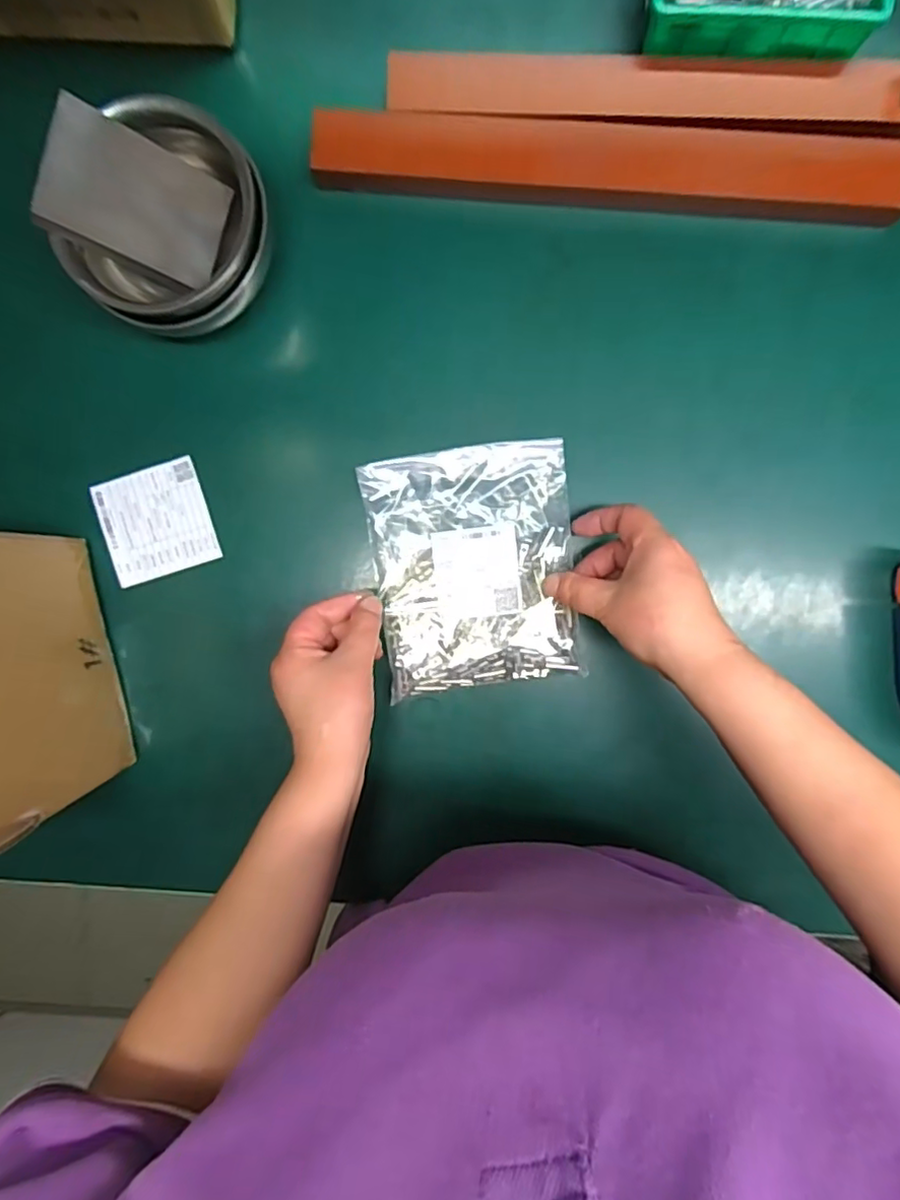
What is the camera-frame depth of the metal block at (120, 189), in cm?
36.6
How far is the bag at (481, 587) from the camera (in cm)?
43.8
